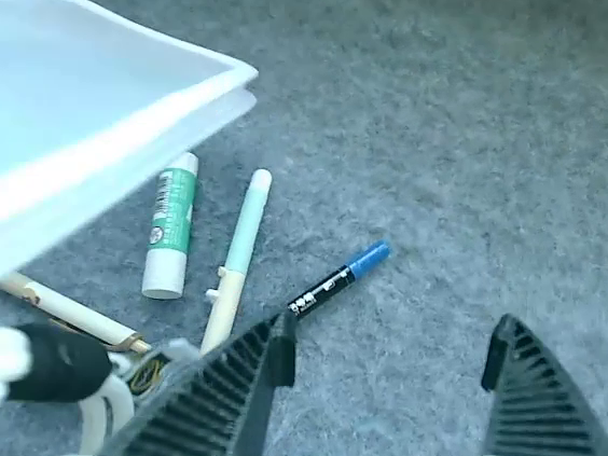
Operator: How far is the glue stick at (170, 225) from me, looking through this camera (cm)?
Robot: Roughly 25.7 cm from the viewpoint.
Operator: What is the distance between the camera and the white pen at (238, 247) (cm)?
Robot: About 25.7 cm from the camera.
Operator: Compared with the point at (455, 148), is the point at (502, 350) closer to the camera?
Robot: Yes
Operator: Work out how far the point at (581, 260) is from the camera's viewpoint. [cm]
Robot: Estimated at 25.2 cm.
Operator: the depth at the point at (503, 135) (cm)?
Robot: It's roughly 28.9 cm from the lens.
